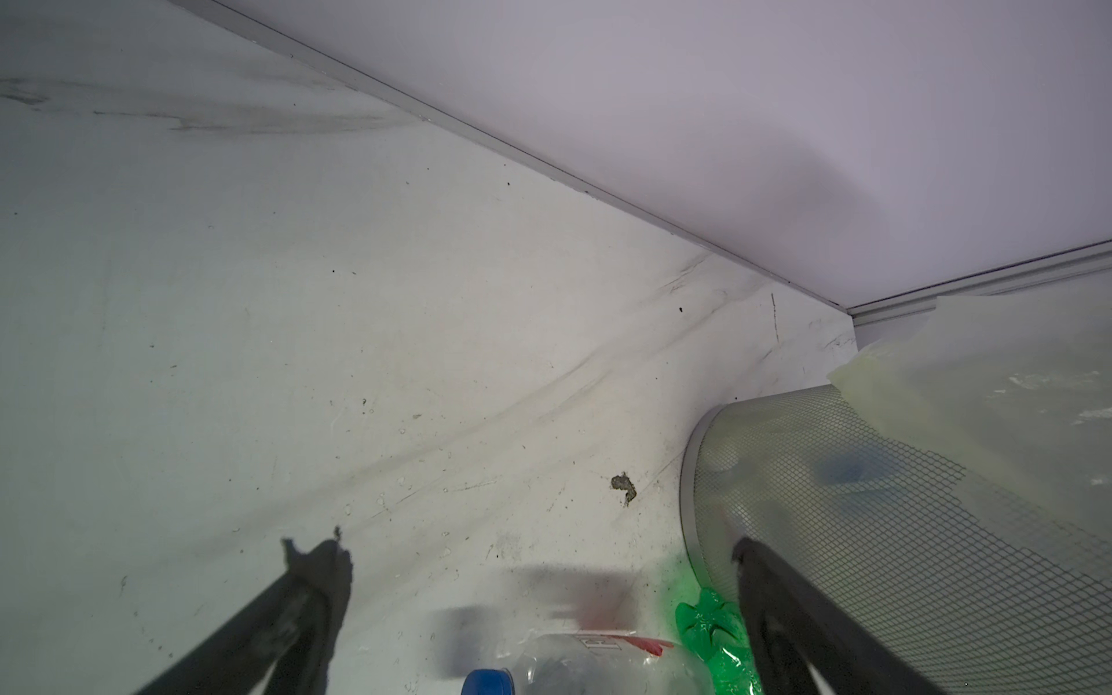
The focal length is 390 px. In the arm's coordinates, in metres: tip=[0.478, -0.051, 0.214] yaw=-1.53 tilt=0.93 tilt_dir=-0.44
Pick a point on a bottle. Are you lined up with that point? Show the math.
Bottle: at (650, 662)
Spot straight below the gripper: (389, 514)
Gap right in the picture ≈ 0.171 m
Gap up in the picture ≈ -0.092 m
Picture right, in the arm's axes = (cos(yaw), sin(yaw)) = (cos(-1.53), sin(-1.53)) = (0.041, -0.999)
Picture up, in the arm's axes = (-sin(yaw), cos(yaw)) = (0.999, 0.041)
Move = gap right * picture right + gap up * picture up = 0.171 * (0.041, -0.999) + (-0.092) * (0.999, 0.041) = (-0.085, -0.175) m
Goal = tip + move = (0.478, -0.051) + (-0.085, -0.175) = (0.393, -0.226) m
Length of the move = sqrt((-0.085)^2 + (-0.175)^2) = 0.195 m
Lined up (within 0.02 m)? 0.195 >= 0.02, so no
